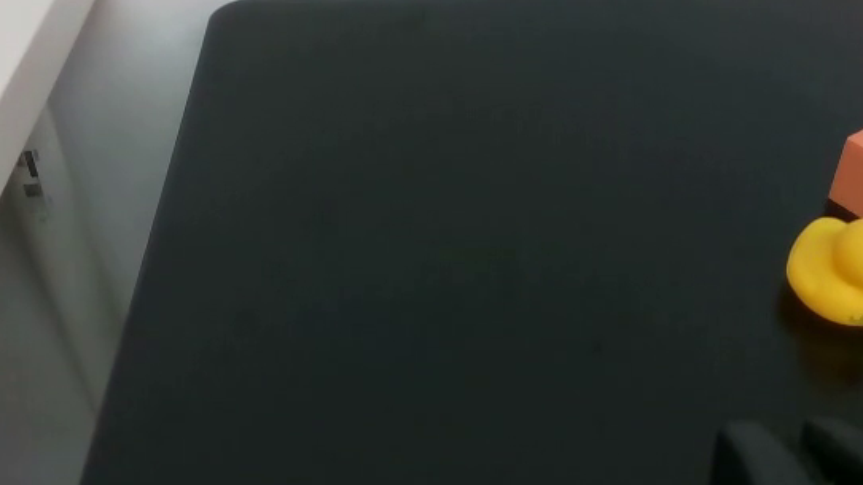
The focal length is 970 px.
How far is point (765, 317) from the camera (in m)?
0.426
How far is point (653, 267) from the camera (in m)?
0.451
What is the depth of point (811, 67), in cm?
58.5
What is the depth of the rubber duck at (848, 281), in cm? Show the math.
Physical size ≈ 4.2 cm
Edges: (848, 225), (848, 323)
Apparent size = 323 - 225 = 98 px
Distance from the camera = focal length · physical size / apparent size = 970 · 4.2 / 98 = 41.6 cm
